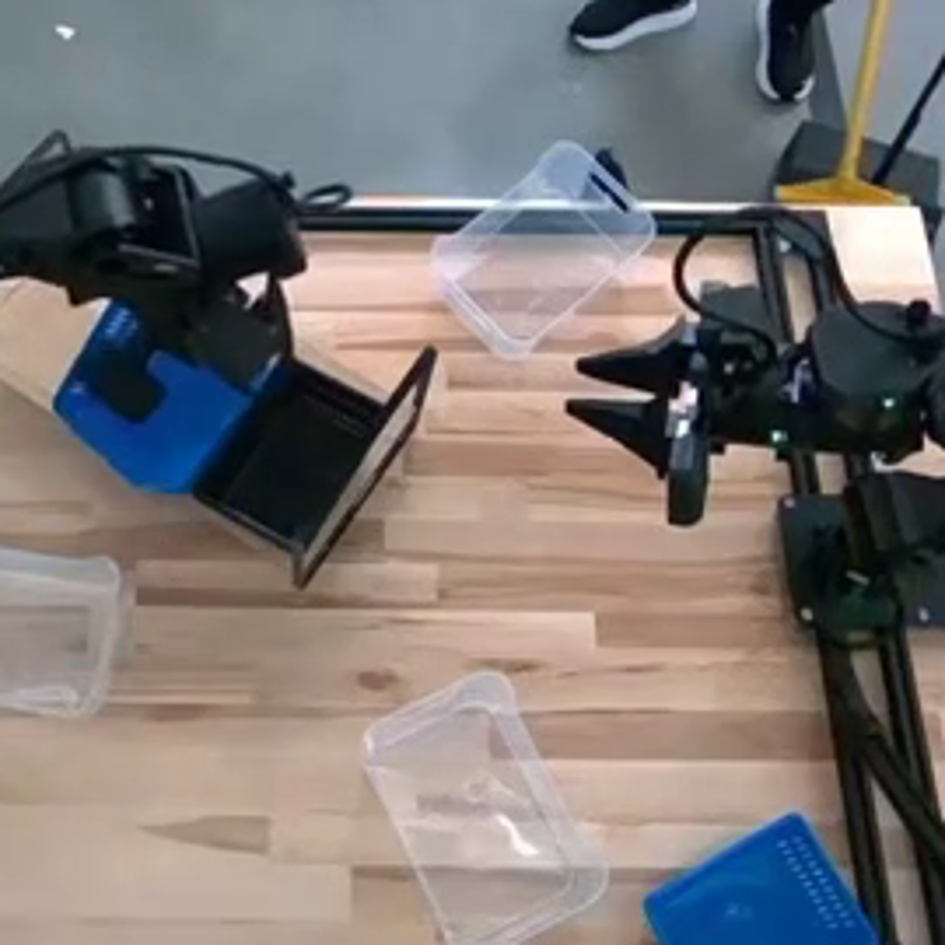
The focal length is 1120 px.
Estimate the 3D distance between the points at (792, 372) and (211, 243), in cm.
37.5
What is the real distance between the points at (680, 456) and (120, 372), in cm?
39.6
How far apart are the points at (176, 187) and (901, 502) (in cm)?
62.4
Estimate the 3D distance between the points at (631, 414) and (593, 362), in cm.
6.4
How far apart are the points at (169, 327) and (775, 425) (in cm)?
40.2
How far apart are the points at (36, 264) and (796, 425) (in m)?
0.477
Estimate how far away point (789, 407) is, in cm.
69.0
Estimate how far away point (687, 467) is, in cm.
66.4
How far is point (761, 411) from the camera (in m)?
0.700
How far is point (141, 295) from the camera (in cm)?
71.6
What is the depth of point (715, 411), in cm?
71.1
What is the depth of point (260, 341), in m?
0.789
